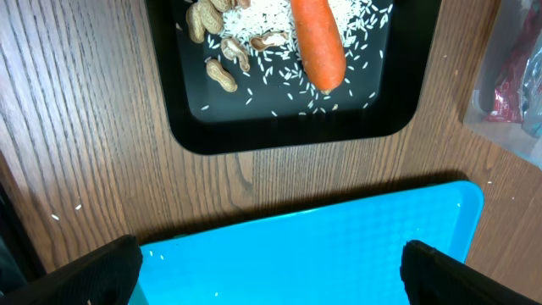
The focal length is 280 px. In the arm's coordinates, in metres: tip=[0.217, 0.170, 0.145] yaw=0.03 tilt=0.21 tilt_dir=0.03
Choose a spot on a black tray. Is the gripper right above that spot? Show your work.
Black tray: pixel (240, 127)
Going straight down, the gripper lands at: (233, 115)
Gap right in the image ≈ 0.006 m
Gap up in the image ≈ -0.009 m
Image right, in the arm's axes = (cos(yaw), sin(yaw)) = (cos(0.03), sin(0.03)) = (1.000, 0.030)
Image up, in the arm's axes = (-sin(yaw), cos(yaw)) = (-0.030, 1.000)
Move = gap right · image right + gap up · image up = 0.006 · (1.000, 0.030) + (-0.009) · (-0.030, 1.000) = (0.006, -0.009) m
New position = tip + move = (0.217, 0.170) + (0.006, -0.009) = (0.223, 0.161) m
Length of the move = √(0.006² + (-0.009)²) = 0.011 m
Lined up (within 0.02 m)? 0.011 < 0.02, so yes
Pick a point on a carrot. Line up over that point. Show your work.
Carrot: pixel (318, 36)
Going straight down, the gripper lands at: (233, 115)
Gap right in the image ≈ 0.059 m
Gap up in the image ≈ 0.062 m
Image right, in the arm's axes = (cos(yaw), sin(yaw)) = (cos(0.03), sin(0.03)) = (1.000, 0.030)
Image up, in the arm's axes = (-sin(yaw), cos(yaw)) = (-0.030, 1.000)
Move = gap right · image right + gap up · image up = 0.059 · (1.000, 0.030) + 0.062 · (-0.030, 1.000) = (0.057, 0.064) m
New position = tip + move = (0.217, 0.170) + (0.057, 0.064) = (0.274, 0.234) m
Length of the move = √(0.057² + 0.064²) = 0.086 m
Already lined up (within 0.02 m)? 0.086 ≥ 0.02, so no
